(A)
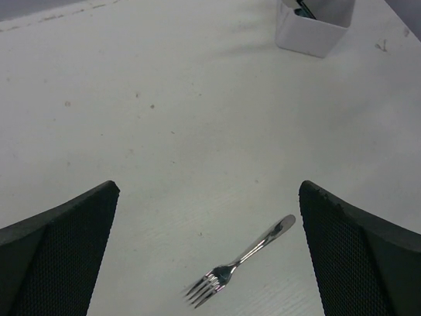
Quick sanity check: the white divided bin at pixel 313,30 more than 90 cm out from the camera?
no

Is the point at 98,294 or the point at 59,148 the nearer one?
the point at 98,294

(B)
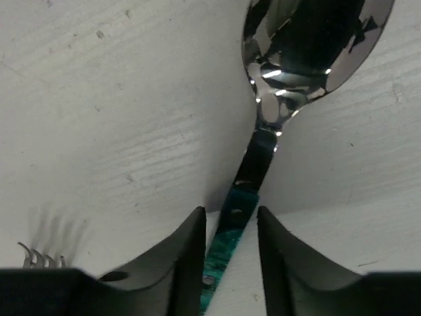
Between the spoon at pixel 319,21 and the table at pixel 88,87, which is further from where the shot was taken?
the table

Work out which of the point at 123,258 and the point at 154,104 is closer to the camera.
the point at 154,104

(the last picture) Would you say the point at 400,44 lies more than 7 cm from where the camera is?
yes

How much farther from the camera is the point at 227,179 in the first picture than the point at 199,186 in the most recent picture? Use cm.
24.8 cm

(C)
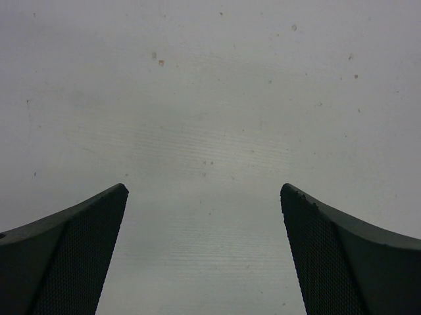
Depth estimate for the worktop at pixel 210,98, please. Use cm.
30.1 cm

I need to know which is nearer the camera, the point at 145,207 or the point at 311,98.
the point at 145,207

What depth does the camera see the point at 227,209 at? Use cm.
29.9 cm

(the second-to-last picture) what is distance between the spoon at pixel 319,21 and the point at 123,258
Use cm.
14.8 cm

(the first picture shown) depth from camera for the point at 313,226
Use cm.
12.6 cm

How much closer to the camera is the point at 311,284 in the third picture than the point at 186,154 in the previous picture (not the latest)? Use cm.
3.9 cm

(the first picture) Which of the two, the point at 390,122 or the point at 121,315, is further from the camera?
the point at 390,122

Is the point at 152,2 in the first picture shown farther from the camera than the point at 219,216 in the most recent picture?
yes

